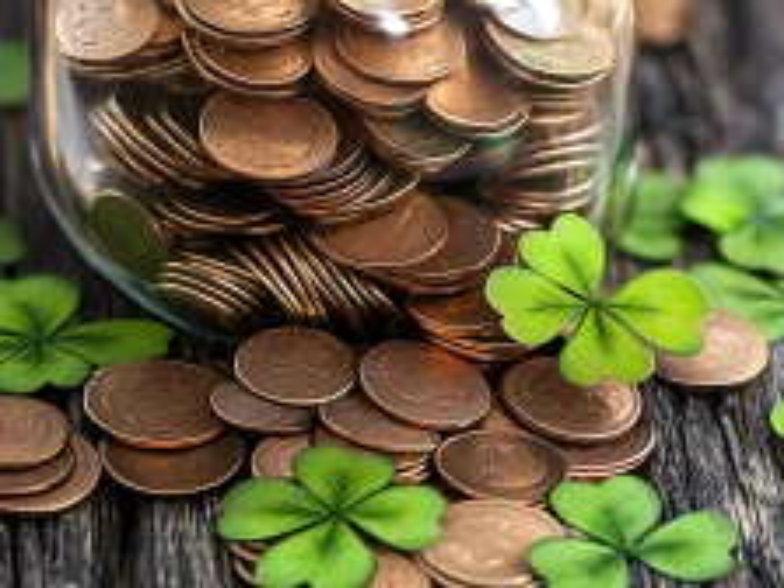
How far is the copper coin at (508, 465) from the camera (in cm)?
68.7
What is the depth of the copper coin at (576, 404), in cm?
70.1
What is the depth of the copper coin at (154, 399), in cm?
69.2
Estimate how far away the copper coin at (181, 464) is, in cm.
68.4
